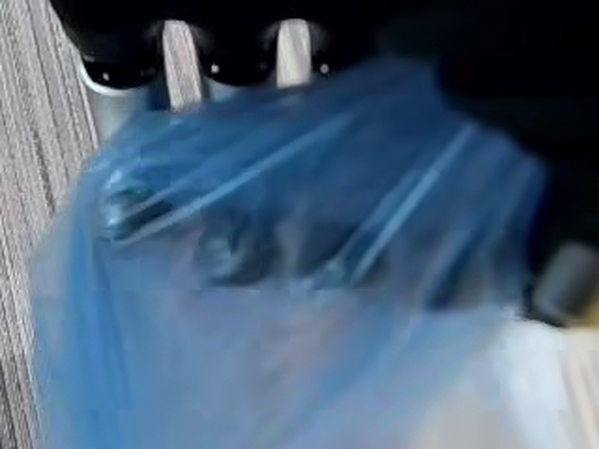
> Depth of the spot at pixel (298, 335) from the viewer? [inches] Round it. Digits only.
5
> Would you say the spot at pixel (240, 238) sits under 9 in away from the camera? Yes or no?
Yes
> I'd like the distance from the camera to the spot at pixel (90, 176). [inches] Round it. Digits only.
5
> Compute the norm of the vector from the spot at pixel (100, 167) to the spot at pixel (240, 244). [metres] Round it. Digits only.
0.03
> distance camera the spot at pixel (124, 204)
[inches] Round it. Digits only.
5
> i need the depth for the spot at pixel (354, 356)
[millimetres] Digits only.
117
